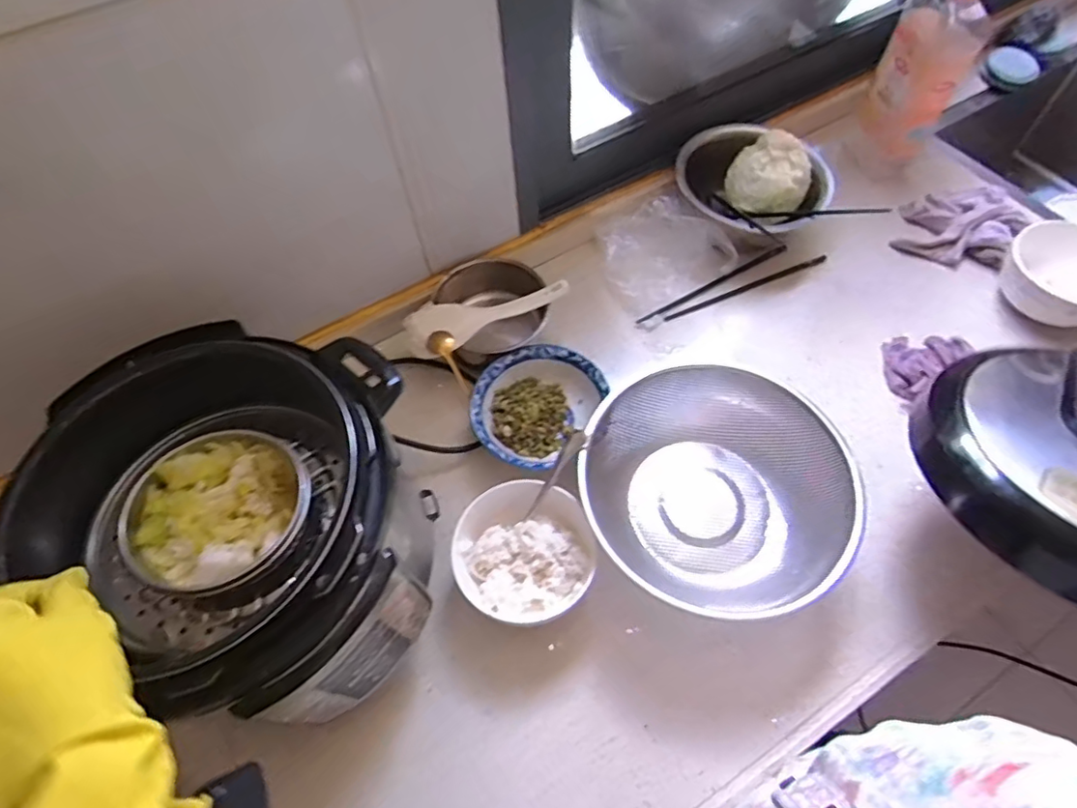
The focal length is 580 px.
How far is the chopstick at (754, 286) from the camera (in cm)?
74.1
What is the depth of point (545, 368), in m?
0.616
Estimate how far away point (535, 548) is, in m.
0.518
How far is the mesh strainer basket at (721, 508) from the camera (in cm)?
56.3
